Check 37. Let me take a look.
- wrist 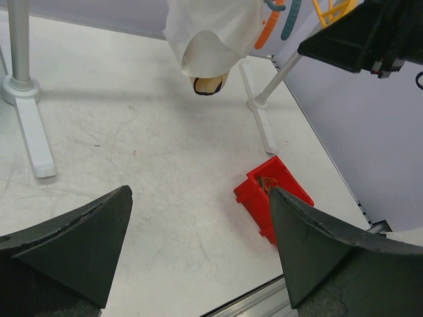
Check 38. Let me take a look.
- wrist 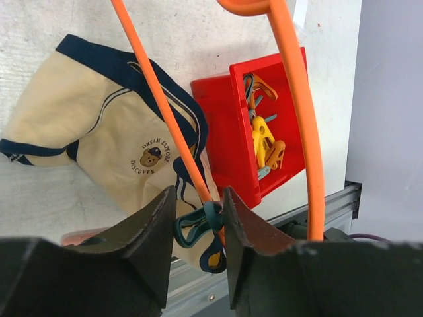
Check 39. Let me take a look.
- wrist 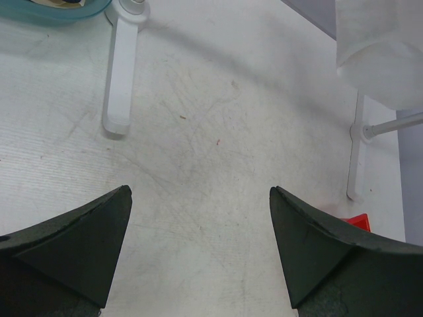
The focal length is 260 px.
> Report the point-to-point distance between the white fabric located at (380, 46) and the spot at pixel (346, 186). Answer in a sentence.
The distance is about 13.9 in.
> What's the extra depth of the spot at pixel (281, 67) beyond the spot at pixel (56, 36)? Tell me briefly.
Around 8.7 in deeper.
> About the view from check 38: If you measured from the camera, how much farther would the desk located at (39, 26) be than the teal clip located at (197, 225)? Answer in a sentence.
My estimate is 1.8 in.
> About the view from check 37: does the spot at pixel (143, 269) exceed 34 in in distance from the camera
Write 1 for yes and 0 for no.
0
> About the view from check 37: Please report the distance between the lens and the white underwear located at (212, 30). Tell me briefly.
Approximately 16.3 in.
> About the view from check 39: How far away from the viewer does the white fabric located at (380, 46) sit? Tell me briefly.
Roughly 13.1 in from the viewpoint.
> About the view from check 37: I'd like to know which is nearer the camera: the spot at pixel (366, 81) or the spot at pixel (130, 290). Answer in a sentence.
That would be the spot at pixel (130, 290).
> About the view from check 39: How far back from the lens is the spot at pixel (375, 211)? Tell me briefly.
Estimated at 25.7 in.
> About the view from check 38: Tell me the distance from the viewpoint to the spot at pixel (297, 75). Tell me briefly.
Looks like 3.9 in.
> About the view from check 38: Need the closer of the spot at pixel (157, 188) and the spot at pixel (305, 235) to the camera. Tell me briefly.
The spot at pixel (157, 188), it seems.
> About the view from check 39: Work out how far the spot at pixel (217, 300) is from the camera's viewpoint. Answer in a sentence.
It's about 15.1 in away.
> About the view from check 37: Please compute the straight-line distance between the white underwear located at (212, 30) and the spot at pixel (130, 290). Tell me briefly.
Straight line: 17.0 in.
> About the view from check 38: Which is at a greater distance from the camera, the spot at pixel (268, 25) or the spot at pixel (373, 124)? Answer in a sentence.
The farther one is the spot at pixel (373, 124).
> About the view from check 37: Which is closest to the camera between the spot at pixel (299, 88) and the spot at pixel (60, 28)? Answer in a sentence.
That would be the spot at pixel (60, 28).
